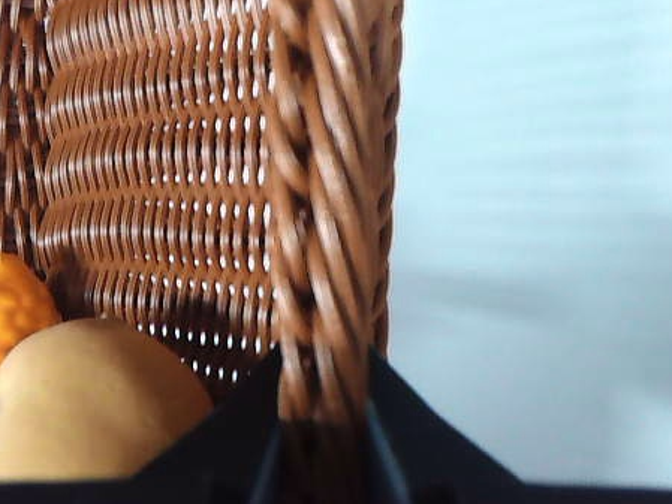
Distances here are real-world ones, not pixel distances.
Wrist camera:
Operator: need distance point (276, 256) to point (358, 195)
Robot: About 0.015 meters apart.
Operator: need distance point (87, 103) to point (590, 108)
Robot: About 0.206 meters apart.
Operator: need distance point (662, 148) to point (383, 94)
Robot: About 0.212 meters apart.
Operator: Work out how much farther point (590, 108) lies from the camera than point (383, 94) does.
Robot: Something like 0.191 meters.
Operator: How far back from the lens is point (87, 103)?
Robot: Approximately 0.206 meters.
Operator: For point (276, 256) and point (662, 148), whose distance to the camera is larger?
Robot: Looks like point (662, 148).
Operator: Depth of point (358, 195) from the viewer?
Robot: 0.097 meters.
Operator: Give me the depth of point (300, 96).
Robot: I'd say 0.097 meters.
